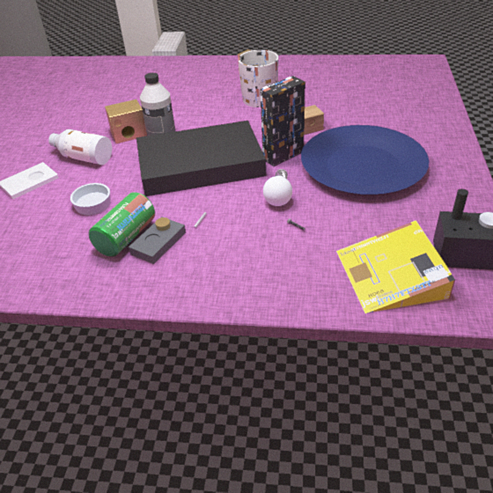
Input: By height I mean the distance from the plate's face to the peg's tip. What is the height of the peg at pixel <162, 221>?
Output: 0.01 m
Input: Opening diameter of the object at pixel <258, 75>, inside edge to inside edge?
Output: 0.09 m
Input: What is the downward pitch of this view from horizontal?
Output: 42 deg
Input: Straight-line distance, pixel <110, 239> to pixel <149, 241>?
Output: 0.07 m
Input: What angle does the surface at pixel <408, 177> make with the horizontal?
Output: 22 deg
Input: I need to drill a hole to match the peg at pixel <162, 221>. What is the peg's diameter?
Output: 0.03 m
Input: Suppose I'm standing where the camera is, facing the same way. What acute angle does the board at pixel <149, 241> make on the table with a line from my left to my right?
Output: 59 deg
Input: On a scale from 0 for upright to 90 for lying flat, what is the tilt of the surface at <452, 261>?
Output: 0 deg
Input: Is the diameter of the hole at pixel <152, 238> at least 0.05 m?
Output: no
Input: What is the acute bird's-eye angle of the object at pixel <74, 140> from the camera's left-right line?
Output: 24 deg
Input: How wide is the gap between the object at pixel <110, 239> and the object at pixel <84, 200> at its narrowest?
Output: 0.06 m
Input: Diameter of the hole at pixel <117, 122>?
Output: 0.02 m
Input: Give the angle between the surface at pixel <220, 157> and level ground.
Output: 0 deg
